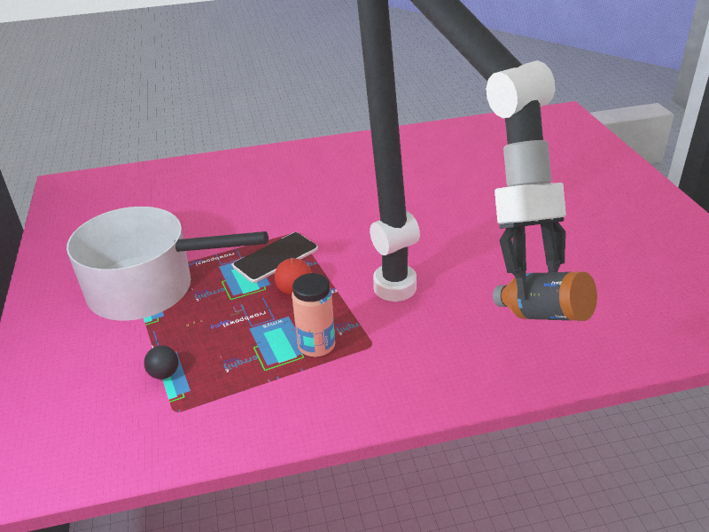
the bottle located at 551,296 depth (from camera) = 2.9 ft
the pot located at 134,246 vs the ball located at 160,362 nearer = The ball
pixel 276,179 z-depth = 5.4 ft
